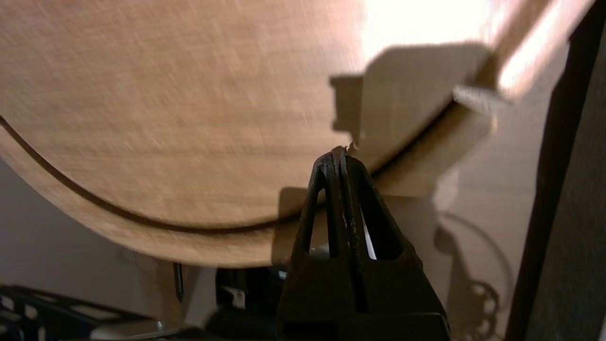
From the camera, how far is the point at x=576, y=276? (in mm)
about 431mm
From where the camera sits, does the point at x=509, y=318 lie nearer than the point at x=568, y=90?
no
Estimate the distance between the camera and the point at x=556, y=90. (in mm)
about 544mm
Quick check: how far is the point at x=499, y=327 from the point at x=556, y=90? (in mm)
about 520mm
Estimate how far the point at x=509, y=318 lies from the point at x=576, y=276 in the physical scene. (in mm)
about 305mm
depth check: the point at x=591, y=200 vs the point at x=499, y=327, which is farther
the point at x=499, y=327
Is the point at x=550, y=177 more distant from the camera than 1000mm?
no
how far the point at x=568, y=90 from the point at x=591, y=200
(in mm)
about 232mm
